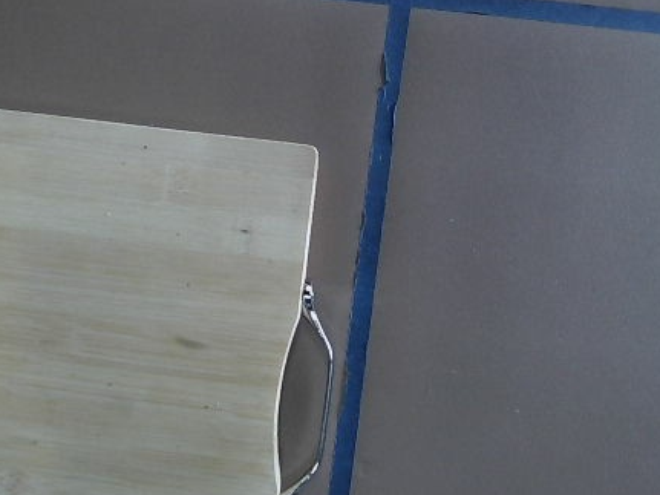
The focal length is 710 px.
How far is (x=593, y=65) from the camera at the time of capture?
350mm

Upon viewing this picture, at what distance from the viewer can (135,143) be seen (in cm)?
34.1

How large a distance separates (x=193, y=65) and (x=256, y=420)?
0.583ft

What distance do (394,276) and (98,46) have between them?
18.7 cm

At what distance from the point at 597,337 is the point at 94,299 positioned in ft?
0.808

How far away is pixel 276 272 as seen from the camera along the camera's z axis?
1.117 feet

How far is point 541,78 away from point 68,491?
0.306m

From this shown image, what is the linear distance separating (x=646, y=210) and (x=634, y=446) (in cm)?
11.6

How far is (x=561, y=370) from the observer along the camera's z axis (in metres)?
0.351

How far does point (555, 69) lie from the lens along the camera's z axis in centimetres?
35.0

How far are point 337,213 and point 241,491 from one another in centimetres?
14.2

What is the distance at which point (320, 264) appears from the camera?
0.350 m

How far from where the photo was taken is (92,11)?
1.151ft

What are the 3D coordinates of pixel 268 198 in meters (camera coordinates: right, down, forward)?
(-0.030, -0.024, 0.340)

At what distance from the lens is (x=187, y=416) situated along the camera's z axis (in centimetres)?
34.1

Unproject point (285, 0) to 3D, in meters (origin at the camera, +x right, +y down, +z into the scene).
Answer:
(-0.022, -0.123, 0.351)

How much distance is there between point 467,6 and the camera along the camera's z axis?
0.350 metres

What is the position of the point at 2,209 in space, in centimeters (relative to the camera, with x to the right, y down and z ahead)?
(-15.9, -1.9, 34.0)
